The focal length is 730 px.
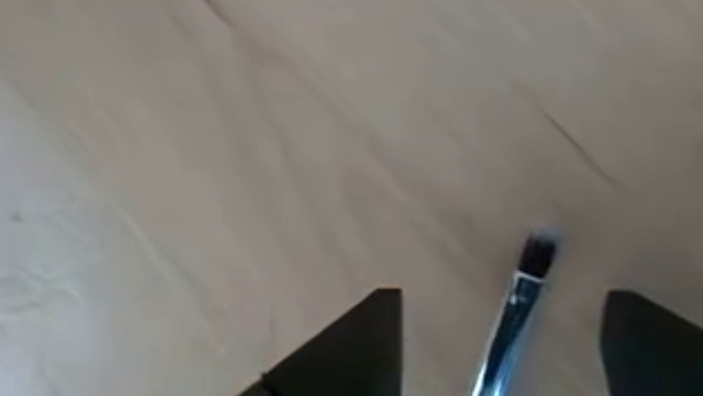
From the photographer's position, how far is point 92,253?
14.9 centimetres

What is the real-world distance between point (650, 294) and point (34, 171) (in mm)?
119

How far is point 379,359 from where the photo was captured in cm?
8.3

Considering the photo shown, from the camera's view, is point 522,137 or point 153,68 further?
point 153,68

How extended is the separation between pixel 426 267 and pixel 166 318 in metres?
0.054

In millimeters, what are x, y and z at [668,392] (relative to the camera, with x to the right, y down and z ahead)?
(36, 22, 80)

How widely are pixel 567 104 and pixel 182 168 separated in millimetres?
71

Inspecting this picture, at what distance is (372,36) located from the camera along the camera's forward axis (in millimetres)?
119

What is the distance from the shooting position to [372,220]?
12.3 cm

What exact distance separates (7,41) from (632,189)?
123 millimetres

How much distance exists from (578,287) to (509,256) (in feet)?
0.039

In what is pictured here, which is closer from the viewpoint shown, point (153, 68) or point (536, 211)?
point (536, 211)

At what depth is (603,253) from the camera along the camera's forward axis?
10.7 cm

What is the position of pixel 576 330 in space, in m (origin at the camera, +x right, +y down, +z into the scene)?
(0.035, 0.021, 0.110)

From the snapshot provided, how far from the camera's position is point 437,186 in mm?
117

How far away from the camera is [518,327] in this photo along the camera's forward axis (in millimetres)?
114

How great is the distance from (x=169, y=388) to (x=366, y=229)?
5.3 cm

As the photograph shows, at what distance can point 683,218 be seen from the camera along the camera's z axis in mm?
101

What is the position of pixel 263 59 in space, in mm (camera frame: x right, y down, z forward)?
(-15, -24, 128)

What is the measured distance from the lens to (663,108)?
0.331 ft

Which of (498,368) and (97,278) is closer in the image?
(498,368)
